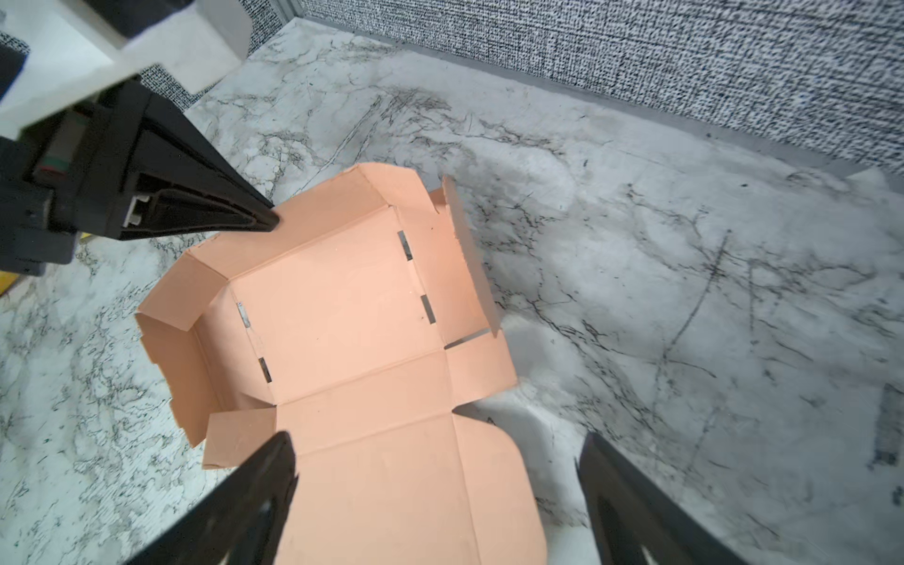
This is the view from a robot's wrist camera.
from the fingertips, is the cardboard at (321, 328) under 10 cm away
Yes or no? No.
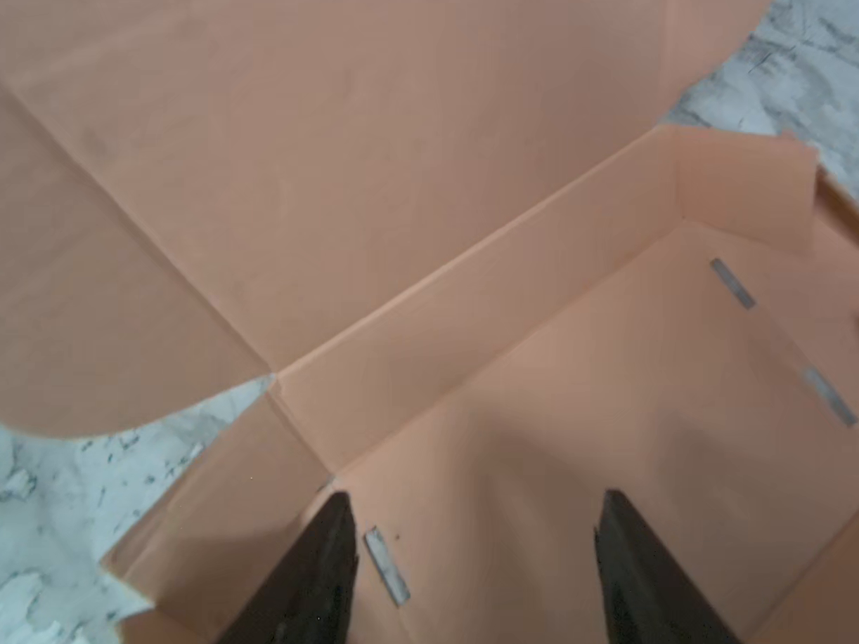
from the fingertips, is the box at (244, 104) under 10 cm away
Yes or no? Yes.
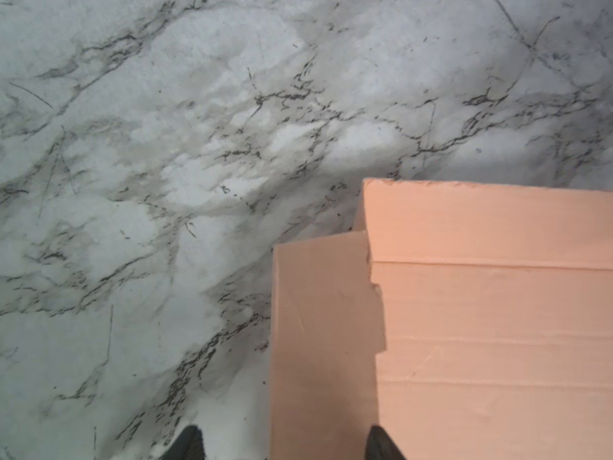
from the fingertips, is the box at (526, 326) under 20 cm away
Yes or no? Yes.
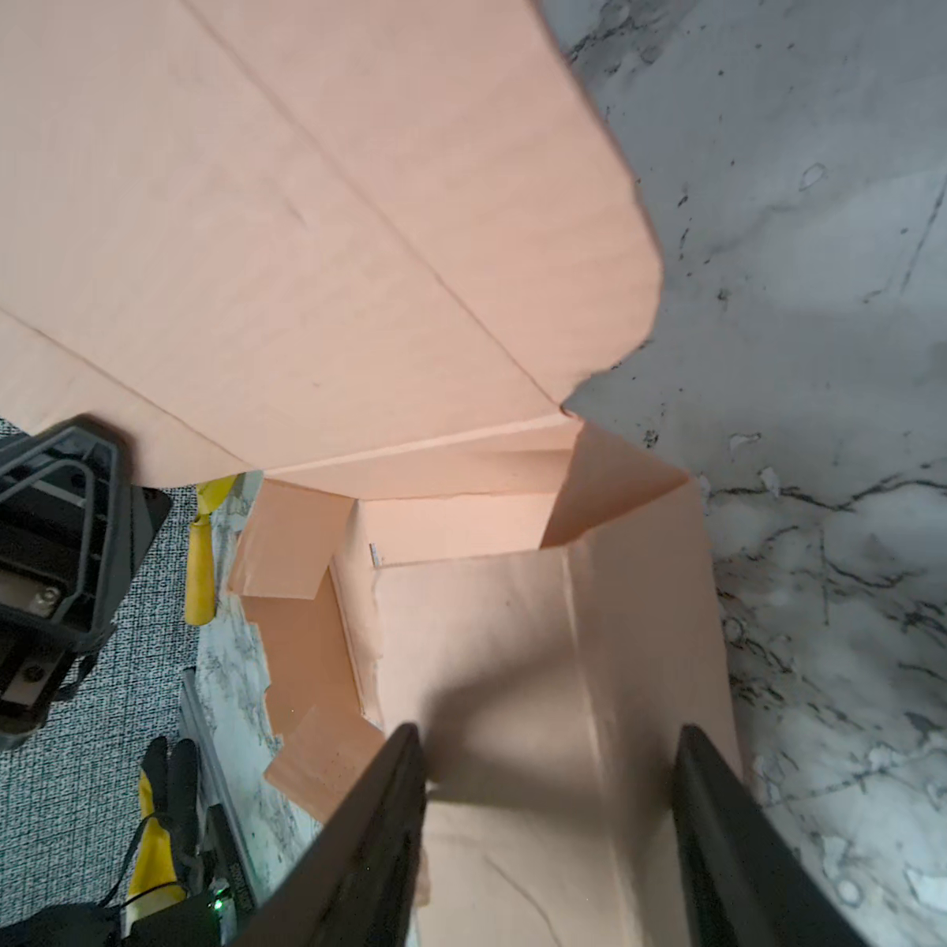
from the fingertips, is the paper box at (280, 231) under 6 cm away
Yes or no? No.
